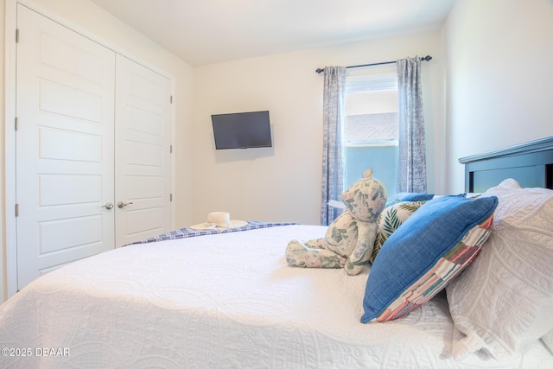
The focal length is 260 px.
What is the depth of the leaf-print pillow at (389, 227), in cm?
114.0
